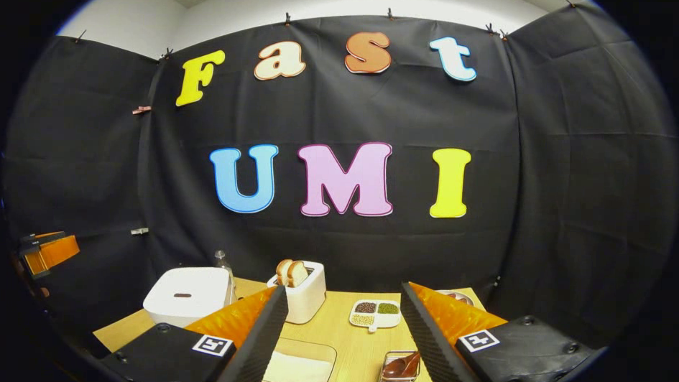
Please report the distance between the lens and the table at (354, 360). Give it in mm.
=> 427 millimeters
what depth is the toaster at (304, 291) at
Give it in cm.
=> 59.8 centimeters
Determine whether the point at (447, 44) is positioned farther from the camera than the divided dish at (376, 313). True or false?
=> true
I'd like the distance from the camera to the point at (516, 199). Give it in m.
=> 0.812 meters
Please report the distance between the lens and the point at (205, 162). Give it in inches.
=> 35.6 inches
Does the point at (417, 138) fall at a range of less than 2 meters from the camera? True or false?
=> true
